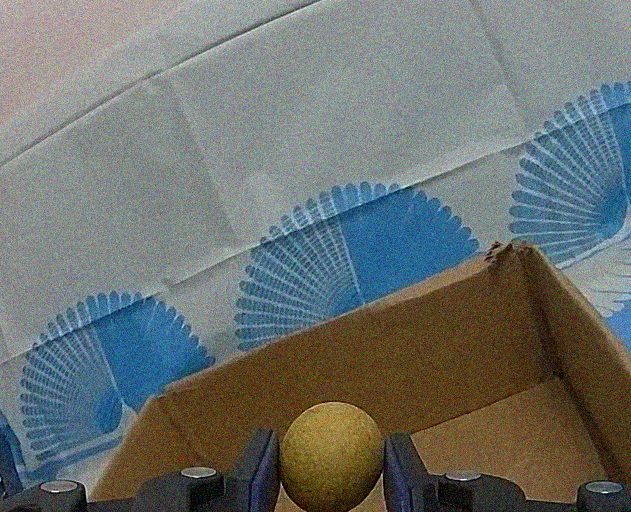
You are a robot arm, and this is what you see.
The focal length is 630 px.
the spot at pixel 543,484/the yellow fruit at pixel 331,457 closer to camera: The yellow fruit at pixel 331,457.
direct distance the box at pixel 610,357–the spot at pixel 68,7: 0.826 metres.
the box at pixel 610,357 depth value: 0.242 metres.
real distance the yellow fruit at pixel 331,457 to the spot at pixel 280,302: 0.530 metres.
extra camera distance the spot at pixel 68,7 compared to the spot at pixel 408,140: 0.161 metres.
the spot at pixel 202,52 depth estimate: 0.662 metres.
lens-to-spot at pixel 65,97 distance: 0.694 metres.
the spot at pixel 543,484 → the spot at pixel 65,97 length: 0.642 metres.
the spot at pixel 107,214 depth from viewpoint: 0.687 metres.
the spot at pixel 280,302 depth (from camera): 0.662 metres.
